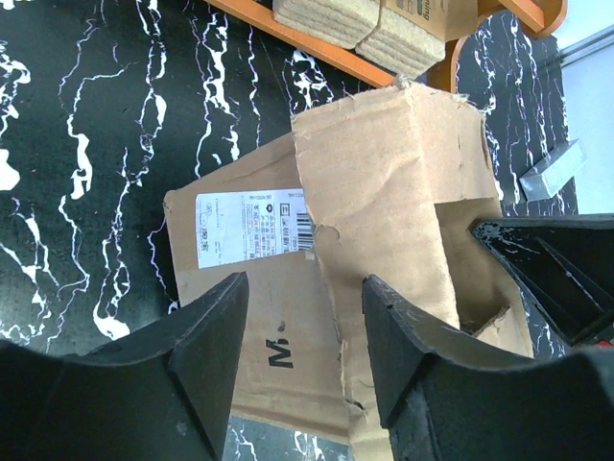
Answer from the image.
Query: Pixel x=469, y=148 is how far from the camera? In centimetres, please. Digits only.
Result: 19.2
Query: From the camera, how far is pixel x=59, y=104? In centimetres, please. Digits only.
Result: 28.9
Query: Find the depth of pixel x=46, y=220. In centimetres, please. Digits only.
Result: 27.5
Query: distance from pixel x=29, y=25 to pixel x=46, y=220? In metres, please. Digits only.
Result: 0.152
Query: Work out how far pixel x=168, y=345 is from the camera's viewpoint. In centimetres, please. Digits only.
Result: 7.7
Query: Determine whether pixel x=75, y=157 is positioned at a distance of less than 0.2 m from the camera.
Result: no
